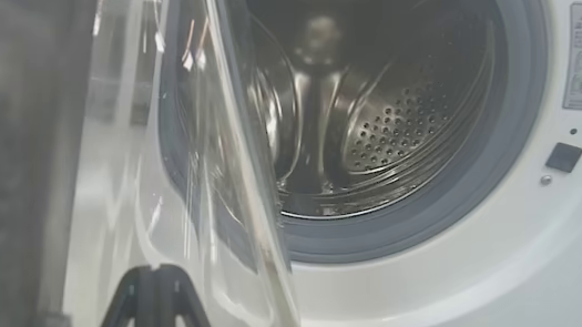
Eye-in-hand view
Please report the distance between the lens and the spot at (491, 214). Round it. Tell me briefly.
That's 51 cm.
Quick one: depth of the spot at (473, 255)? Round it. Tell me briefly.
Its depth is about 53 cm.
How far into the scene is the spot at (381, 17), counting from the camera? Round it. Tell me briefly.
Roughly 48 cm.
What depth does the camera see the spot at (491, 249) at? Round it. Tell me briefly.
Roughly 52 cm from the viewpoint.
